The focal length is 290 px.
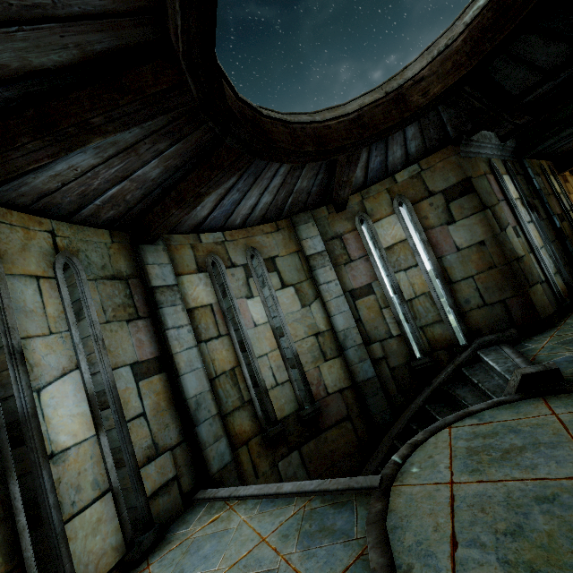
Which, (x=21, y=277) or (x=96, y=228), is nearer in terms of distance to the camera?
(x=21, y=277)

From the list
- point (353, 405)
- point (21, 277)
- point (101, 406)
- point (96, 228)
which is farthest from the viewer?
point (353, 405)

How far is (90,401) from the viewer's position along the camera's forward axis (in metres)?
3.26

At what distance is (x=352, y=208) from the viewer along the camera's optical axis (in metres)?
6.74

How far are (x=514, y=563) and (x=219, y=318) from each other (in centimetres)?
465

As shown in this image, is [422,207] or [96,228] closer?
[96,228]

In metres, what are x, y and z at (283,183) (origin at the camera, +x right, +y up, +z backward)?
(-0.05, 1.80, -5.02)

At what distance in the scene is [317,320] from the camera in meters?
6.32

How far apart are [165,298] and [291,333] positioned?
2649 millimetres

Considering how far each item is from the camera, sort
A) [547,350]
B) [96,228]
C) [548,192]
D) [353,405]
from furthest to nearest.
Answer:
1. [548,192]
2. [353,405]
3. [547,350]
4. [96,228]

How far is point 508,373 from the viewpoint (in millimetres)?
4156

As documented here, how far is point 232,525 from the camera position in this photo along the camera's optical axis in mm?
3137

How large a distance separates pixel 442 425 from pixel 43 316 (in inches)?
189

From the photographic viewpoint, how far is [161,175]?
3648 millimetres

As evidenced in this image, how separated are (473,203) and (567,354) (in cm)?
318

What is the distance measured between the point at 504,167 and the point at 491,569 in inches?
319

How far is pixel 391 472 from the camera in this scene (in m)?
2.97

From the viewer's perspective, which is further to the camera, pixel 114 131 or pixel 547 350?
pixel 547 350

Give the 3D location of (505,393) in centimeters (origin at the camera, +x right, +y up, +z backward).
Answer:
(291, -142, -380)

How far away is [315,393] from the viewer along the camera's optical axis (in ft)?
19.4

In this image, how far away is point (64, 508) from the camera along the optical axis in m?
2.70

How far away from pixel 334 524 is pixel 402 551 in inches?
27.2

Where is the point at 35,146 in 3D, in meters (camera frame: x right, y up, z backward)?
(-2.04, 1.14, -2.32)
